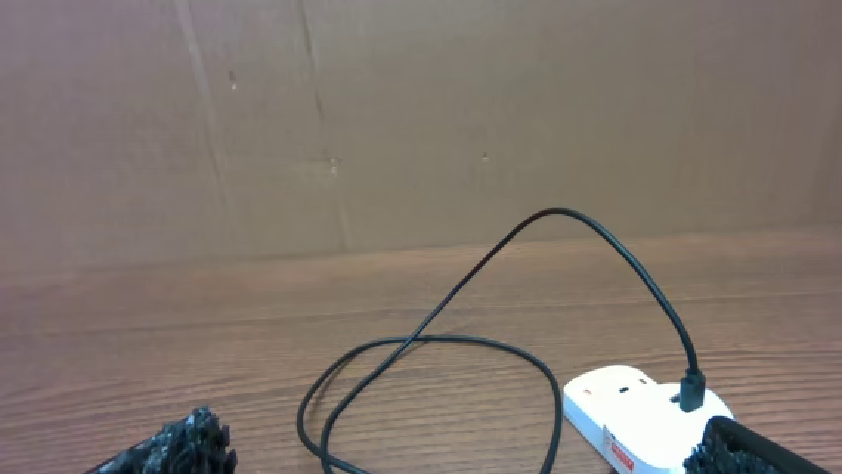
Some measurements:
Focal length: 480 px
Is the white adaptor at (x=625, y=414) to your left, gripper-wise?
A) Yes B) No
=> B
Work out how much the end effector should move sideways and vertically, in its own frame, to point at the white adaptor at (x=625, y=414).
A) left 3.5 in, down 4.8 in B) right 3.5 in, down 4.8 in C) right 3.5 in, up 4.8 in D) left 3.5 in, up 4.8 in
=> B
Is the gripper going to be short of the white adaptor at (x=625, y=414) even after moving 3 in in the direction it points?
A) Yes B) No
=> A
